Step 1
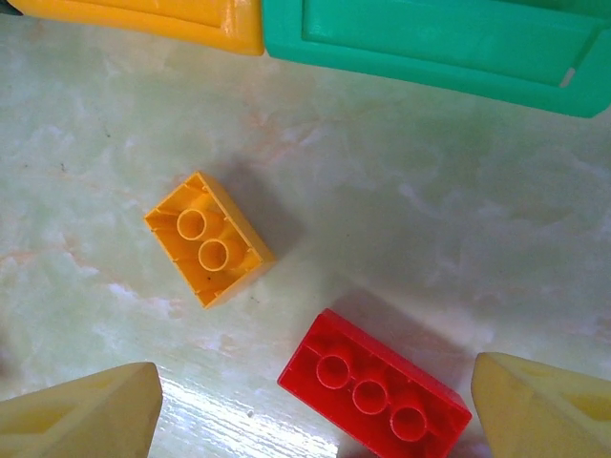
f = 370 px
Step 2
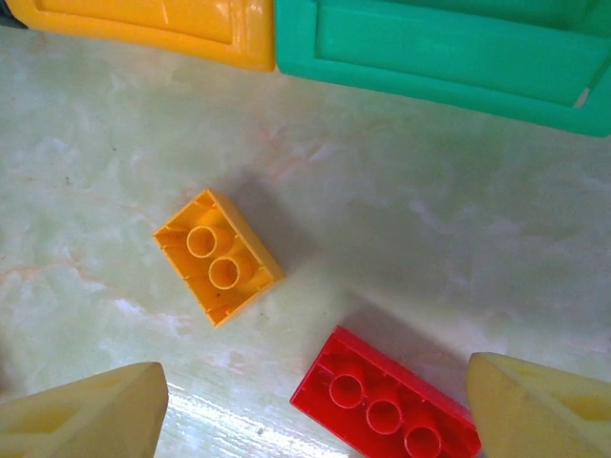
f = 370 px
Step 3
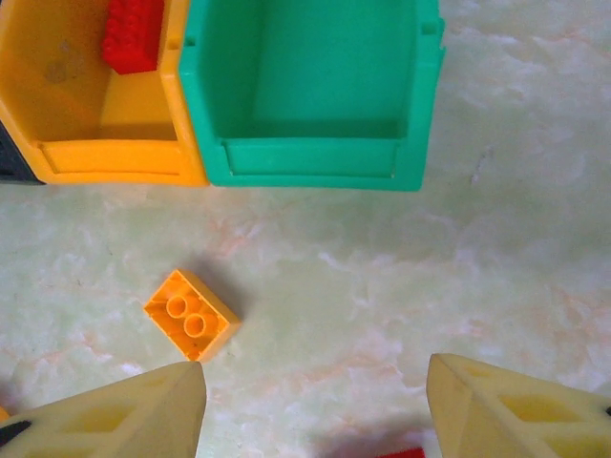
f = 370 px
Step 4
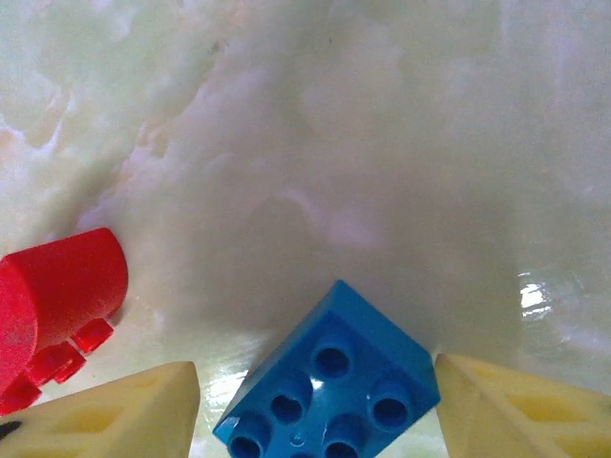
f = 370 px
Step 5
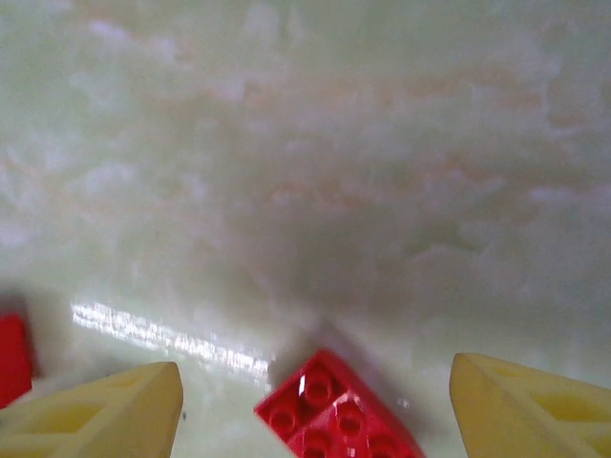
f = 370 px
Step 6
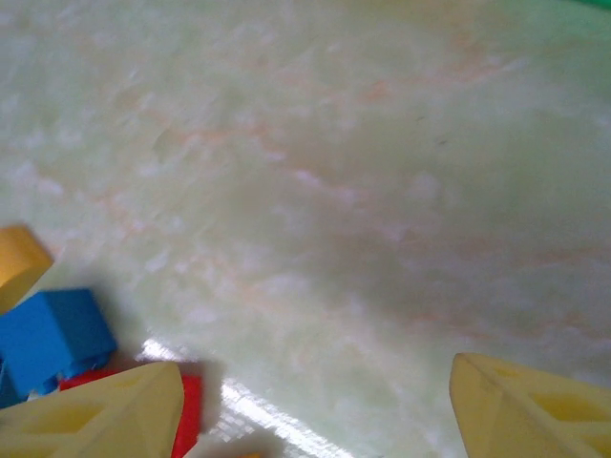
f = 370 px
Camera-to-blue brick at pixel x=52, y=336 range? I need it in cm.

17.2

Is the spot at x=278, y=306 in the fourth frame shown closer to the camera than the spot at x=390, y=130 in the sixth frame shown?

Yes

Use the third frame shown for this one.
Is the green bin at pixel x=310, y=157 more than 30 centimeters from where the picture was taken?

No

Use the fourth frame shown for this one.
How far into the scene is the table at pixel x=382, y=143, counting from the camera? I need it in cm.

8.9

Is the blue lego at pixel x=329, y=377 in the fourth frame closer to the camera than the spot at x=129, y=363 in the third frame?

Yes

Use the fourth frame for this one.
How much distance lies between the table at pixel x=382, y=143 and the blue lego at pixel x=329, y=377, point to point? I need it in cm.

5.5

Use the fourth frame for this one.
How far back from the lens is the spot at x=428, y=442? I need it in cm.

10.2

